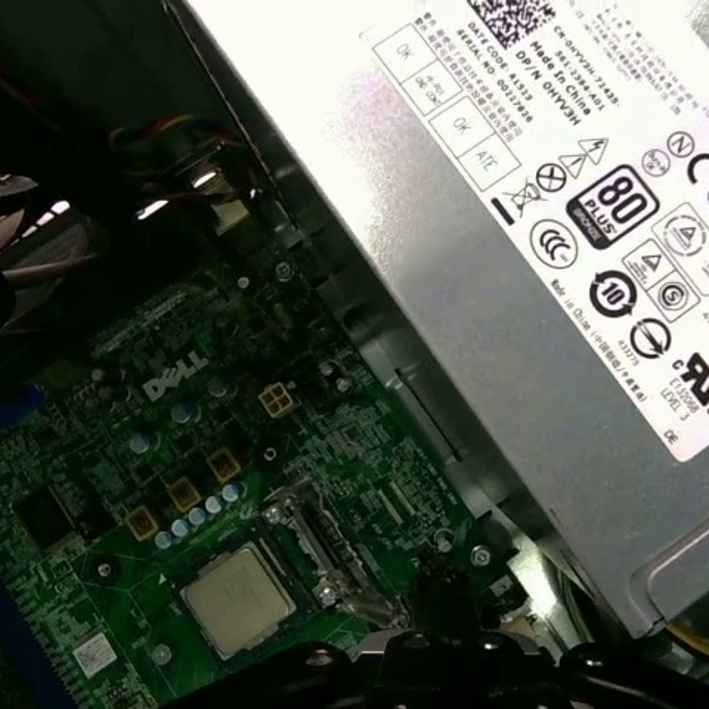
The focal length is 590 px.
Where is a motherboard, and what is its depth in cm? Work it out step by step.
Pixel: (214, 495)
Endpoints: (34, 636), (393, 406)
Span in pixels = sqrt((393 - 34)^2 + (636 - 406)^2) = 426 px
Actual span ≈ 15.9 cm
Distance = focal length * actual span / span in pixels = 590 * 15.9 / 426 = 22.0 cm
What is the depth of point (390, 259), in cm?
8.6
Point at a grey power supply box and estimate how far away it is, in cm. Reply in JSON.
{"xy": [610, 203], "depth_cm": 8.6}
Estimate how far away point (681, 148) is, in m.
0.086
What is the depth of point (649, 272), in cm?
8.5
